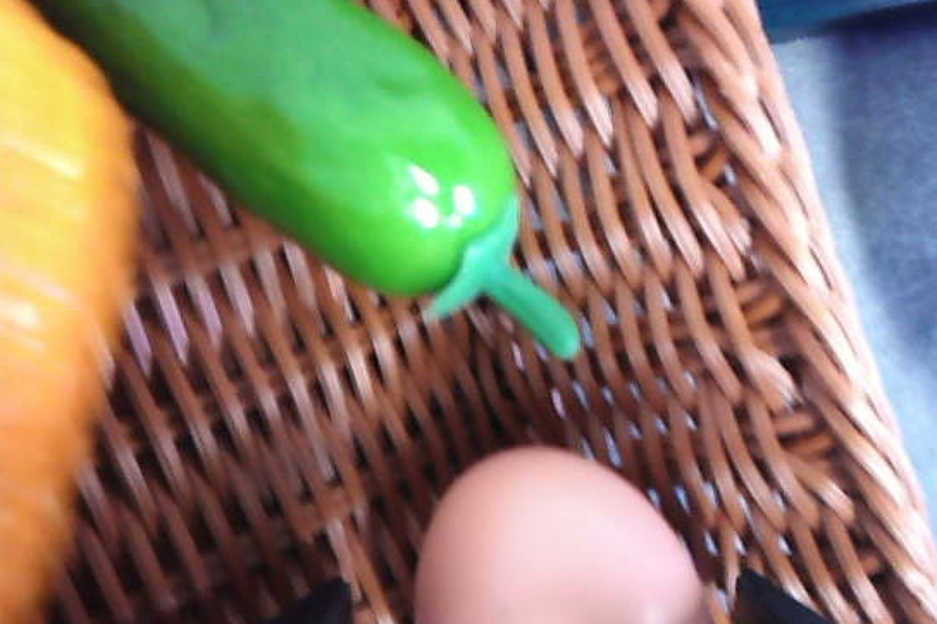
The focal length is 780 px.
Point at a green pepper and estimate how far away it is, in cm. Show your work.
Pixel: (328, 121)
Opposite edges: (271, 220), (401, 33)
Size in pixels = sqrt((401 - 271)^2 + (220 - 33)^2) = 228 px
Real size: about 3.0 cm
Distance = focal length * real size / size in pixels = 780 * 3.0 / 228 = 10.3 cm
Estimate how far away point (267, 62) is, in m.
0.096
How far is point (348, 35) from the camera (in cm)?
10.0
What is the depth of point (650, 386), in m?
0.129
